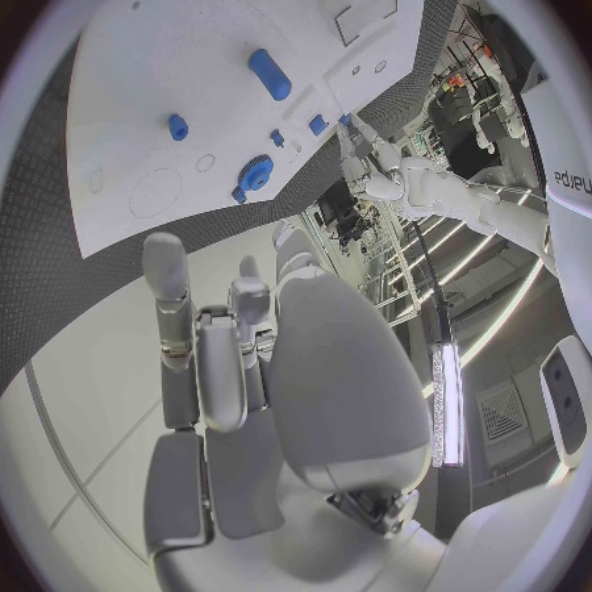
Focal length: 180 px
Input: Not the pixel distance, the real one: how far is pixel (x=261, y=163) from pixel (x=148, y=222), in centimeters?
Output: 17.7 centimetres
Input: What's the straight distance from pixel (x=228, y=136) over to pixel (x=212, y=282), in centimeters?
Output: 101.1 centimetres
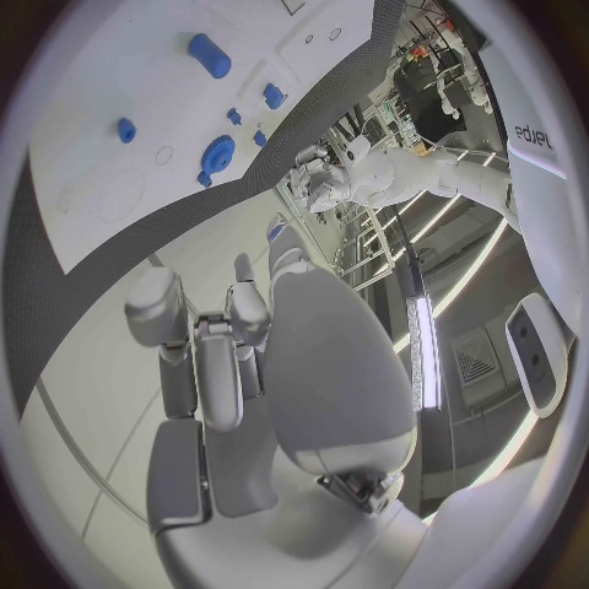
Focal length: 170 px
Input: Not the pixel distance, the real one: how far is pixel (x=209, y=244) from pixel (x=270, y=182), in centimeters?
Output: 64.2 centimetres
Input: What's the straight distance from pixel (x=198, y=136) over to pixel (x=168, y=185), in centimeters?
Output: 7.6 centimetres
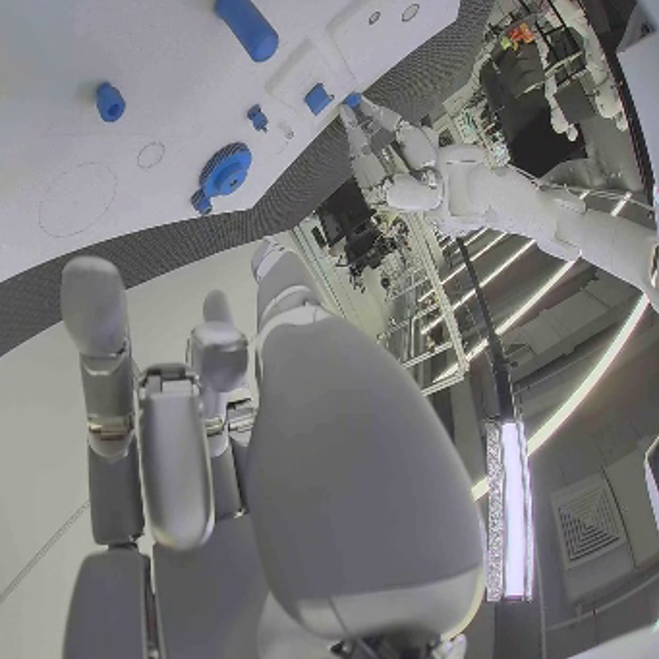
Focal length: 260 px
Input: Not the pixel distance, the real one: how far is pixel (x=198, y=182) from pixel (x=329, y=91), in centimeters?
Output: 17.0 centimetres
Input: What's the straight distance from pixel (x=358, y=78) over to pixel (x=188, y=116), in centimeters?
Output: 20.7 centimetres
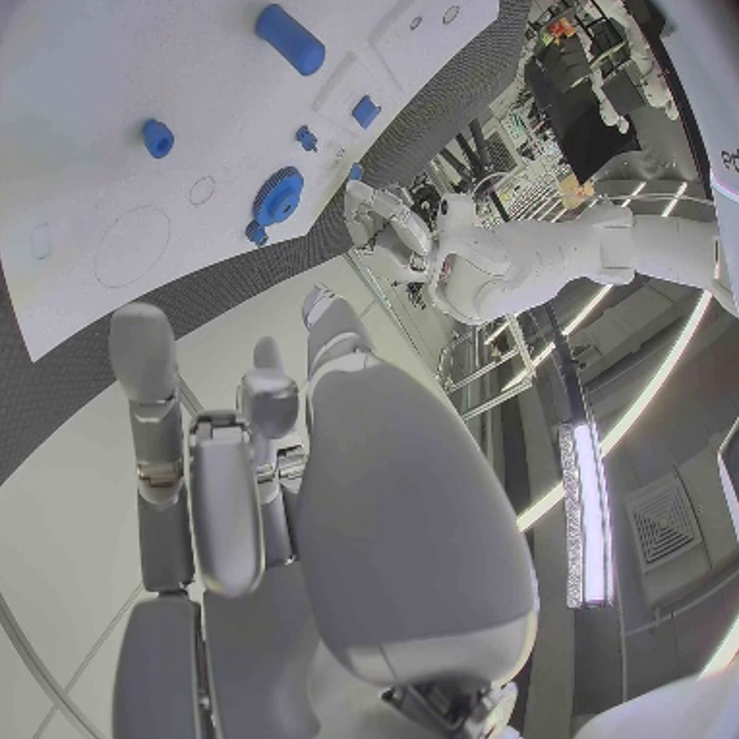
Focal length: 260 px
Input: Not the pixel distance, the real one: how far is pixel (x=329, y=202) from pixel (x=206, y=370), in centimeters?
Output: 84.7 centimetres
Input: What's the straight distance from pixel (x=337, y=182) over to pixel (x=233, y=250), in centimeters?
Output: 18.2 centimetres
